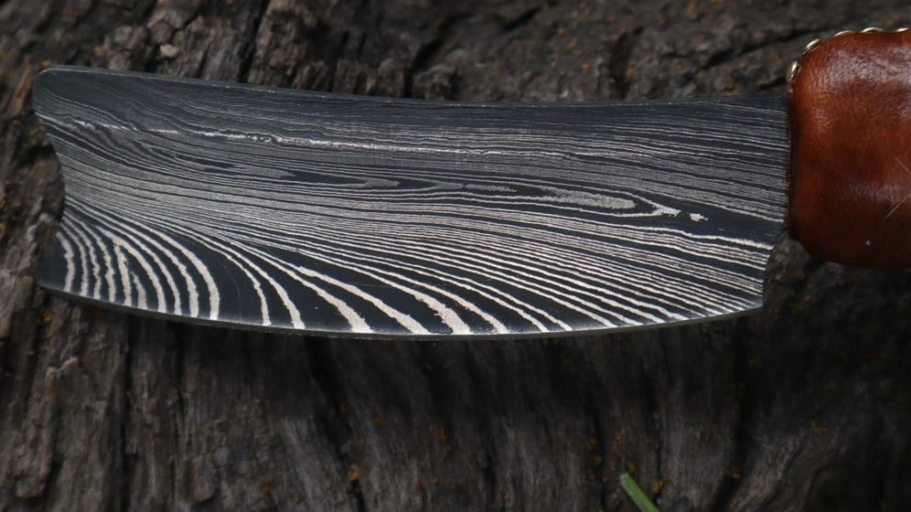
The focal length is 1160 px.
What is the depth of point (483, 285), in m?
0.206
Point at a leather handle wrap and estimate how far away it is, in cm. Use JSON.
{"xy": [867, 146], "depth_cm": 19.6}
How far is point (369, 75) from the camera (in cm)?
24.9
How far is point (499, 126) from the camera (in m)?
0.213
